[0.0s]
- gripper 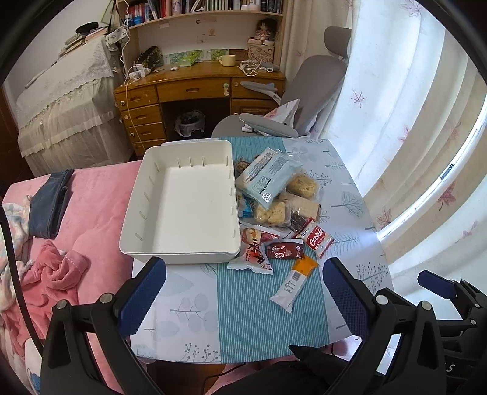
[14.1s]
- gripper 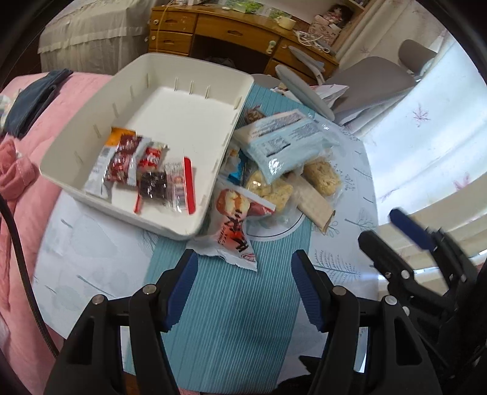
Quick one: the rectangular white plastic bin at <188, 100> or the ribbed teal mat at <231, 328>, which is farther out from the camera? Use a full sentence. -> Between the rectangular white plastic bin at <188, 100> and the ribbed teal mat at <231, 328>, the one that lies farther from the camera is the rectangular white plastic bin.
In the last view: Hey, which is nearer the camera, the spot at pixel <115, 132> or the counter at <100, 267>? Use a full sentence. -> Of the spot at pixel <115, 132> and the counter at <100, 267>, the camera is closer to the counter at <100, 267>.
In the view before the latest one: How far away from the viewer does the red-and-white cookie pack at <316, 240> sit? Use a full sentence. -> Looking through the camera, the red-and-white cookie pack at <316, 240> is about 41.7 cm away.
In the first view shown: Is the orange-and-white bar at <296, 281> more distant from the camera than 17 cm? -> Yes
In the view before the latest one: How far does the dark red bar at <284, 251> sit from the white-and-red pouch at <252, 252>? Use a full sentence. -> A string stretched from the white-and-red pouch at <252, 252> to the dark red bar at <284, 251> would measure 8.6 cm.
